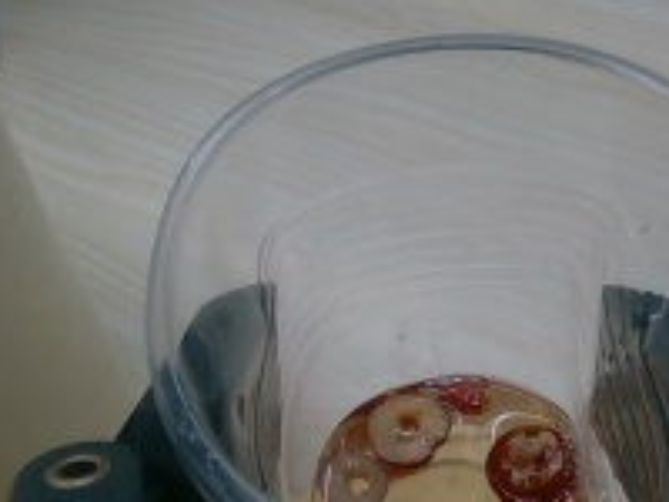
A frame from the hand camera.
Estimate the true distance between point (172, 135) and point (215, 28). (Unit: m) Answer in a sentence.
The straight-line distance between point (172, 135) and point (215, 28) is 0.090 m.
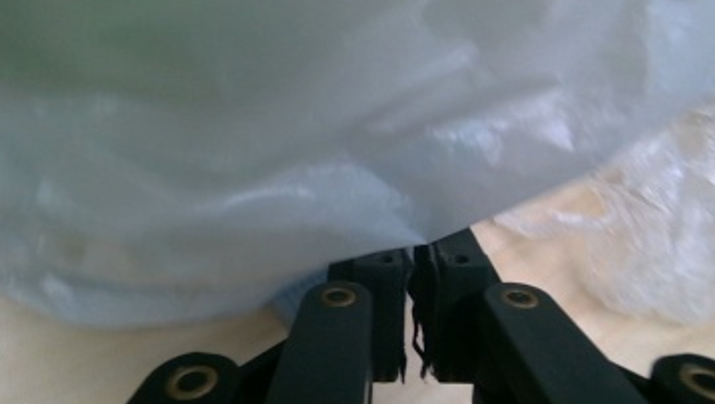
Estimate the true distance between point (0, 397) and point (54, 343). (Unit: m) Answer in a sentence.
The straight-line distance between point (0, 397) and point (54, 343) is 0.024 m.
